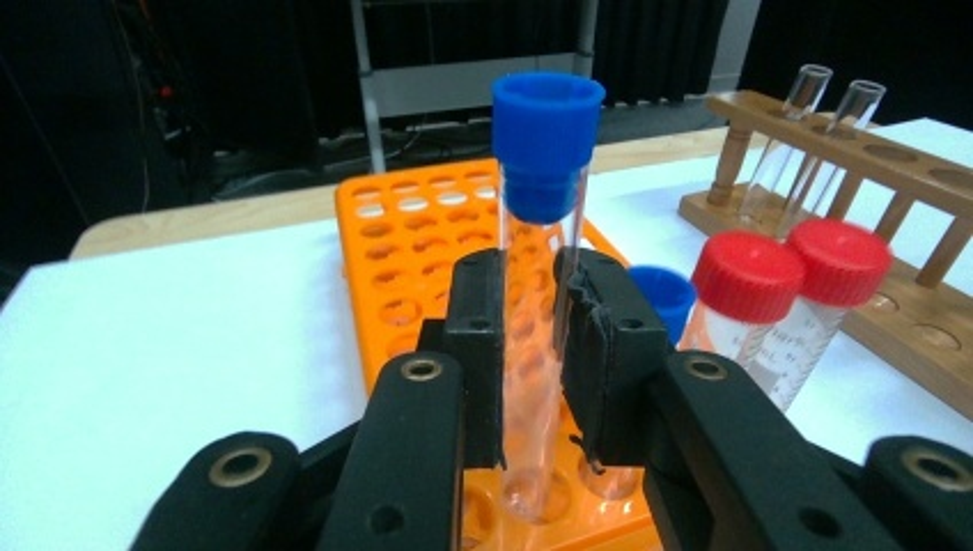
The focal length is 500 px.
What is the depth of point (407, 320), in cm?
20.1
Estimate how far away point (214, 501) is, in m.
0.05
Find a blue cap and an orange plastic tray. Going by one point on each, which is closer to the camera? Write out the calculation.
Blue cap: pixel (545, 102), depth: about 5.9 cm
Orange plastic tray: pixel (416, 214), depth: about 26.8 cm
Depths: 5.9 < 26.8
Answer: blue cap
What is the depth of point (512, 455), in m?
0.10
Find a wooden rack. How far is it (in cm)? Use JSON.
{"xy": [909, 327], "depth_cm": 24.3}
